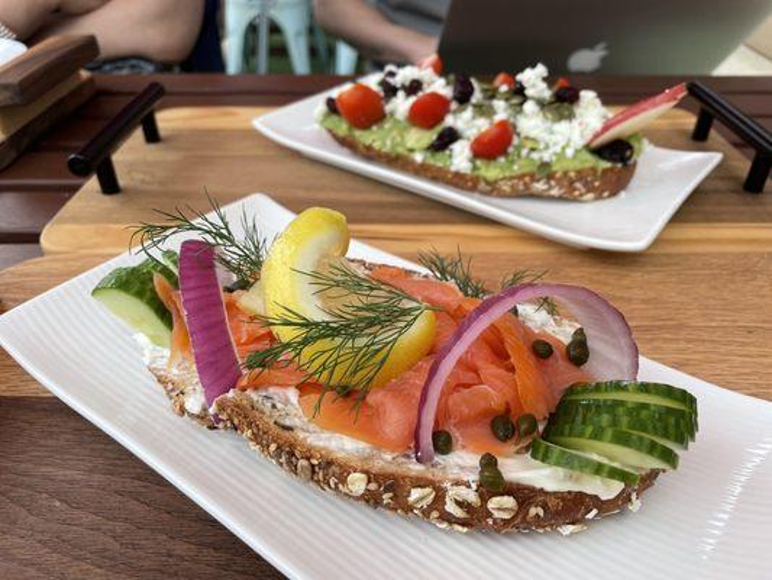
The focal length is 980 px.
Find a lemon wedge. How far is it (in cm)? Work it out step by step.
Pixel: (312, 303)
Edges: (275, 239), (396, 374)
Size in pixels = √((396 − 275)² + (374 − 239)²) = 181 px
Real size ≈ 5.6 cm
Distance from the camera = focal length × real size ÷ size in pixels = 980 × 5.6 ÷ 181 = 30.3 cm
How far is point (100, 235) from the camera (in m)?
0.430
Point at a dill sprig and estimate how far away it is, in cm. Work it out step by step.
Pixel: (342, 331)
Edges: (248, 369), (414, 299)
Size in pixels = √((414 − 248)² + (369 − 299)²) = 180 px
Real size ≈ 5.4 cm
Distance from the camera = focal length × real size ÷ size in pixels = 980 × 5.4 ÷ 180 = 29.4 cm
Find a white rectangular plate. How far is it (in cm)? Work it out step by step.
Pixel: (527, 215)
Edges: (254, 123), (680, 206)
Size in pixels = √((680 − 254)² + (206 − 123)²) = 434 px
Real size ≈ 20.2 cm
Distance from the camera = focal length × real size ÷ size in pixels = 980 × 20.2 ÷ 434 = 45.6 cm
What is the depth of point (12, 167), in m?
0.495
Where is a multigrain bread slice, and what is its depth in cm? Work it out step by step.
Pixel: (380, 466)
Edges: (154, 374), (632, 505)
Size in pixels = √((632 − 154)² + (505 − 374)²) = 496 px
Real size ≈ 14.4 cm
Distance from the camera = focal length × real size ÷ size in pixels = 980 × 14.4 ÷ 496 = 28.5 cm
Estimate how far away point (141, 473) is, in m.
0.307
